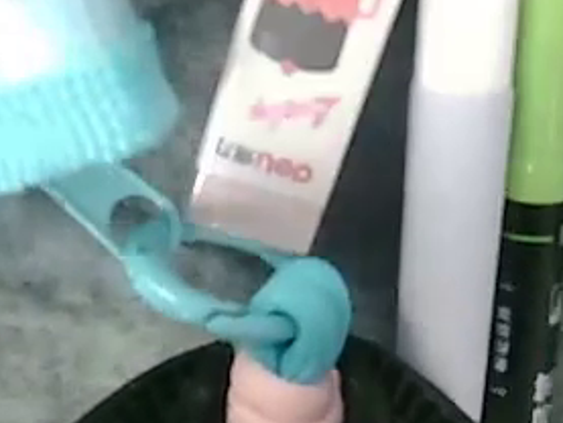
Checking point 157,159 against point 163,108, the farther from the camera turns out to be point 157,159.
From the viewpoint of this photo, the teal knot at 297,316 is 0.110 m away.
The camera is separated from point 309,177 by 0.109 m.
